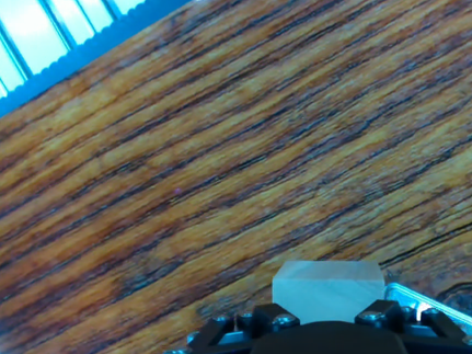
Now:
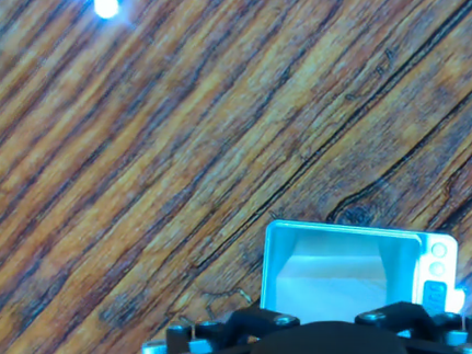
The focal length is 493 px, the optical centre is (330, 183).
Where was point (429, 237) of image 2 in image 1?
out of view
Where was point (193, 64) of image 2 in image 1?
[366, 114]
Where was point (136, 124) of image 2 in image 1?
[295, 149]
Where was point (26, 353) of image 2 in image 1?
[115, 320]
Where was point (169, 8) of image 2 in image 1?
[364, 57]
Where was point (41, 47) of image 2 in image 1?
[232, 48]
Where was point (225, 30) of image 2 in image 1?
[407, 95]
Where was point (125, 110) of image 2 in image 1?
[291, 134]
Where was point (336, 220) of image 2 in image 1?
[446, 300]
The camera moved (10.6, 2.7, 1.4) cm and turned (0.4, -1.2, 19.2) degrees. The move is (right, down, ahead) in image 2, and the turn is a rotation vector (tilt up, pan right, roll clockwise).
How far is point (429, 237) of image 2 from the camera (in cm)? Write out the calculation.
Match in image 1: out of view, so can't triangulate
Depth ≈ 31.3 cm
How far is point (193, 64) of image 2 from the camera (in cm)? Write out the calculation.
Match in image 1: (366, 114)
Lens distortion: small
Corrected for the turn = (366, 114) rotated by (-0.4, 1.2, -19.2) degrees = (352, 108)
Parallax in x = 352 - 193 = 159 px
Pixels from centre = 352 - 330 = 22 px
Depth = (focal length * move right - pixels from centre * move ahead) / parallax = (493 * 10.6 - 22 * 1.4) / 159 = (5225.8 - 30.8) / 159 = 5195 / 159 = 32.7 cm
